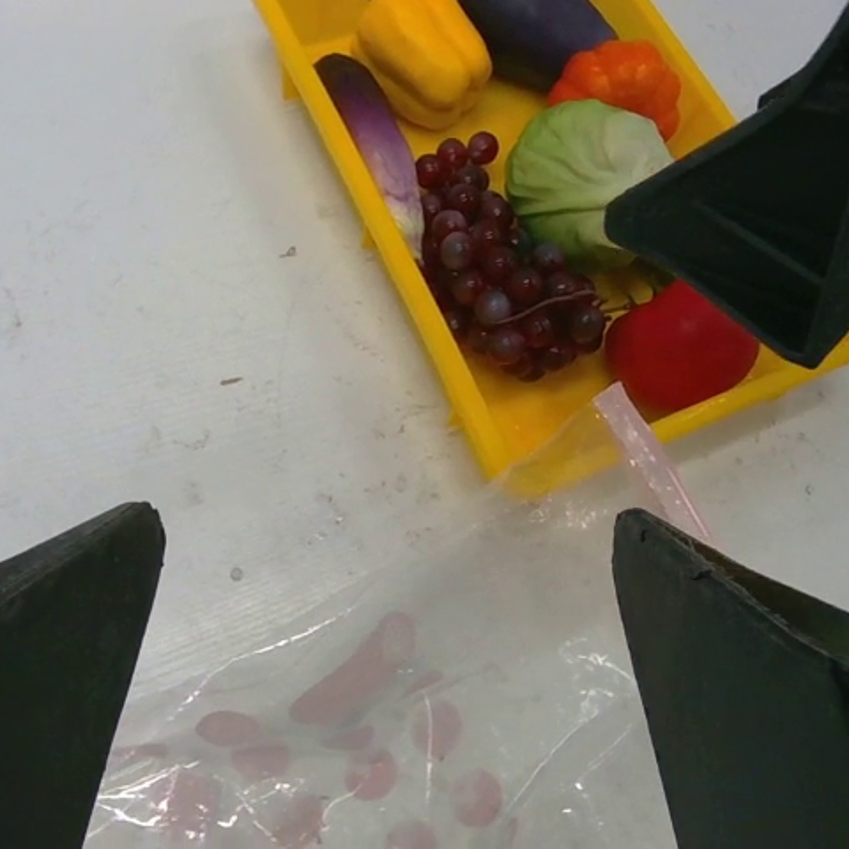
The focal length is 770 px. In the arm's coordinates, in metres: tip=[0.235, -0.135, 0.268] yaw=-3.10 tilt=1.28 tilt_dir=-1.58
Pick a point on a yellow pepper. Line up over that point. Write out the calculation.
Yellow pepper: at (418, 45)
Where the gripper would land: (328, 660)
Error right in the image ~ 0.033 m
Error up in the image ~ 0.351 m
Image right, in the arm's axes = (cos(yaw), sin(yaw)) = (cos(-3.10), sin(-3.10)) = (-0.999, -0.042)
Image up, in the arm's axes = (-sin(yaw), cos(yaw)) = (0.042, -0.999)
Move = error right * image right + error up * image up = 0.033 * (-0.999, -0.042) + 0.351 * (0.042, -0.999) = (-0.018, -0.352) m
Target = tip + move = (0.235, -0.135) + (-0.018, -0.352) = (0.217, -0.487) m
Distance to move = sqrt((-0.018)**2 + (-0.352)**2) = 0.352 m
Lined up already (within 0.02 m)? 0.352 >= 0.02, so no
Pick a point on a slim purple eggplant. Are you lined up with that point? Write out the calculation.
Slim purple eggplant: at (361, 101)
Where the gripper would land: (328, 660)
Error right in the image ~ 0.001 m
Error up in the image ~ 0.312 m
Image right, in the arm's axes = (cos(yaw), sin(yaw)) = (cos(-3.10), sin(-3.10)) = (-0.999, -0.042)
Image up, in the arm's axes = (-sin(yaw), cos(yaw)) = (0.042, -0.999)
Move = error right * image right + error up * image up = 0.001 * (-0.999, -0.042) + 0.312 * (0.042, -0.999) = (0.012, -0.312) m
Target = tip + move = (0.235, -0.135) + (0.012, -0.312) = (0.247, -0.447) m
Distance to move = sqrt(0.012**2 + (-0.312)**2) = 0.312 m
Lined up (within 0.02 m)? 0.312 >= 0.02, so no
